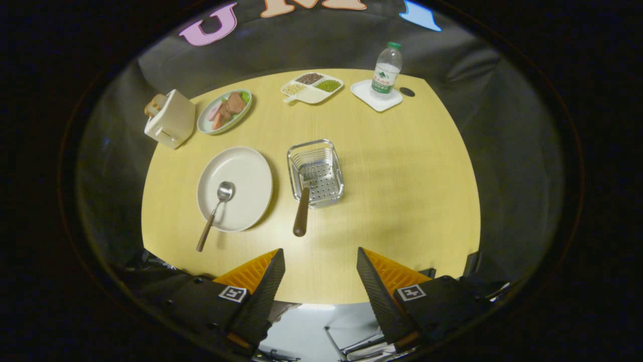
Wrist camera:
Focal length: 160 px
- For this image, is the spot at pixel (433, 269) less than 10 cm away from the camera?
- No
- Kindly provide the distance between the spot at pixel (399, 222) and the spot at pixel (348, 253). In centimeters, please. Reply in plain English.
- The 3D distance between the spot at pixel (399, 222) and the spot at pixel (348, 253) comes to 12.4 cm.
- Assess if the spot at pixel (372, 291) is at a larger distance from the camera than the spot at pixel (380, 110).
- No
- Tell me the distance from the camera to the spot at pixel (443, 185). In centimeters, please. Reply in plain English.
- The camera is separated from the spot at pixel (443, 185) by 32.5 cm.
- At what distance from the camera does the spot at pixel (289, 231) appear, in centimeters? Reply in plain English.
- In camera coordinates, the spot at pixel (289, 231) has a depth of 30.8 cm.
- From the spot at pixel (380, 110), how far is the spot at pixel (289, 231), in centimeters? Reply in plain English.
- The segment joining the spot at pixel (380, 110) and the spot at pixel (289, 231) has a length of 41.1 cm.
- Could you estimate how far the spot at pixel (348, 253) is from the camera, in centimeters? Reply in plain English.
- In camera coordinates, the spot at pixel (348, 253) has a depth of 28.9 cm.
